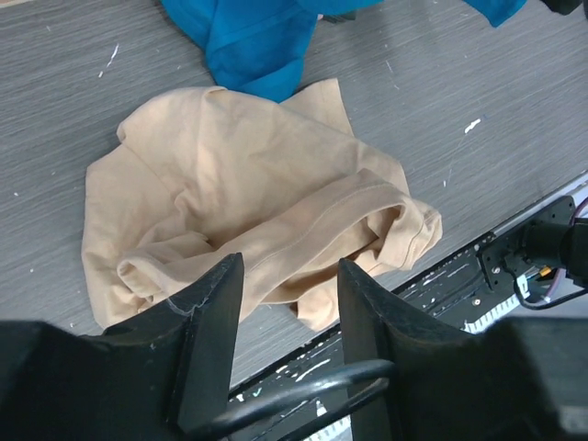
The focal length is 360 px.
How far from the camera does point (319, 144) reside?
339 mm

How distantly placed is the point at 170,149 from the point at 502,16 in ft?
0.871

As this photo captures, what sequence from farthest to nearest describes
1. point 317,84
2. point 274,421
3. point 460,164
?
point 460,164
point 274,421
point 317,84

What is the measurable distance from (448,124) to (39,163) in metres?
0.479

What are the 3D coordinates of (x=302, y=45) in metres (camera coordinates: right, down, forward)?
(0.009, -0.179, 0.362)

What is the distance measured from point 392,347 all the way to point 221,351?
0.192ft

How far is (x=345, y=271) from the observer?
12.5 centimetres

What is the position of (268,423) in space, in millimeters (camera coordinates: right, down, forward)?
(-31, 245, 435)

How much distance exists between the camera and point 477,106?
49.7 centimetres

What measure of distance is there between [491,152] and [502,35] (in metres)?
0.163

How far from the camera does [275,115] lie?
0.328m

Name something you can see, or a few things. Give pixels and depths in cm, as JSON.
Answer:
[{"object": "teal garment", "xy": [249, 47], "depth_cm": 34.9}, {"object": "counter", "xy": [55, 110], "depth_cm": 33.6}, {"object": "t-shirt", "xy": [249, 184], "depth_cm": 33.0}]

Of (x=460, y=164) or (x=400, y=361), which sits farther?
(x=460, y=164)

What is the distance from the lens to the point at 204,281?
111 mm

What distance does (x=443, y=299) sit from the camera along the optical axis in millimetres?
506

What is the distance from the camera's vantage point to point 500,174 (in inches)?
20.53

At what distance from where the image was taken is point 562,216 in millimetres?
555

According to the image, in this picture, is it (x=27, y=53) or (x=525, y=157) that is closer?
(x=27, y=53)
